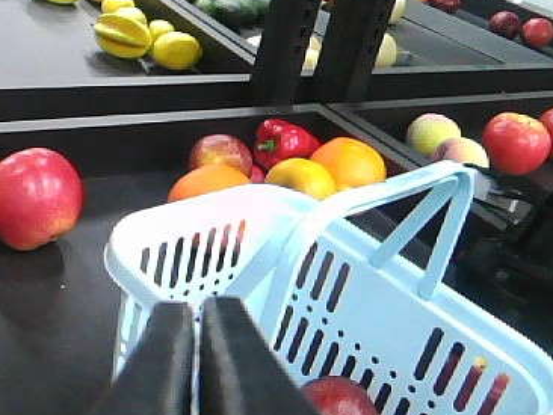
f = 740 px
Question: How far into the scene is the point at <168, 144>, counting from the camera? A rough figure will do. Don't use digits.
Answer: Ninety centimetres.

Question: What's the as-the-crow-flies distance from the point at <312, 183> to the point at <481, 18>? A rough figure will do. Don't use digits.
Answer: One hundred forty-seven centimetres.

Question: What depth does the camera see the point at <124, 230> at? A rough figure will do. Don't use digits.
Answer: Forty-nine centimetres.

